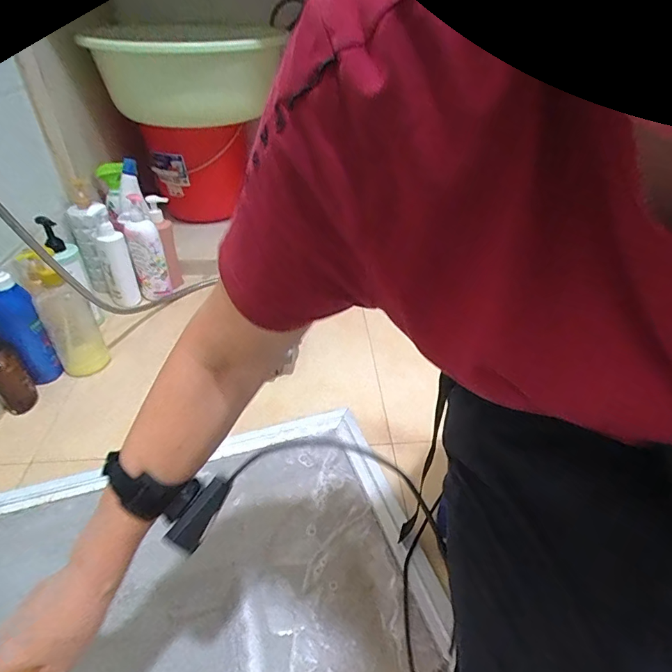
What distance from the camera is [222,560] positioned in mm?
594

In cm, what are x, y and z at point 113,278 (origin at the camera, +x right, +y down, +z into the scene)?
(-49.7, -12.8, 100.5)

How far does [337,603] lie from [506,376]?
44.6 centimetres

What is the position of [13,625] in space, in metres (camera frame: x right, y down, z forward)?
(-0.267, 0.240, 0.374)

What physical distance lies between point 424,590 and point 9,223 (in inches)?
40.32

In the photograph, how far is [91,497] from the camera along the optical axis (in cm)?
65.1

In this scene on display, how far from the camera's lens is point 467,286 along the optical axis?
221mm

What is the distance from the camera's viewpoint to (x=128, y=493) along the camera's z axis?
375mm

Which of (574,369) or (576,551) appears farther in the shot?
(576,551)

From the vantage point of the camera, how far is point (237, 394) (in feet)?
1.31

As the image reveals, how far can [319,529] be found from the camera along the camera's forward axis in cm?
63.3

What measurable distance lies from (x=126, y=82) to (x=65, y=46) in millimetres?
175

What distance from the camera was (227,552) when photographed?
60.4 cm

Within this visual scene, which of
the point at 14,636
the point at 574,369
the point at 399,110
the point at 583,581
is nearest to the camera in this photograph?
the point at 399,110

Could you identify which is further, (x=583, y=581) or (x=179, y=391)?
(x=179, y=391)

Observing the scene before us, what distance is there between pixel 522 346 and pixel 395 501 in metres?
0.50

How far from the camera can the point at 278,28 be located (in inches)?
46.05

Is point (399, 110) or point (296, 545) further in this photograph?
point (296, 545)

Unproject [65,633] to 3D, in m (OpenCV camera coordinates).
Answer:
(-0.221, 0.242, 0.367)

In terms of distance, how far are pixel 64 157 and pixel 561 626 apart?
116.5 centimetres

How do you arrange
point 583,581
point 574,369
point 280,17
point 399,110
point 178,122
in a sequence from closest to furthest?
point 399,110
point 574,369
point 583,581
point 178,122
point 280,17

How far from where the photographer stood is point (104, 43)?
38.82 inches

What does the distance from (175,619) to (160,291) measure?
2.276 ft
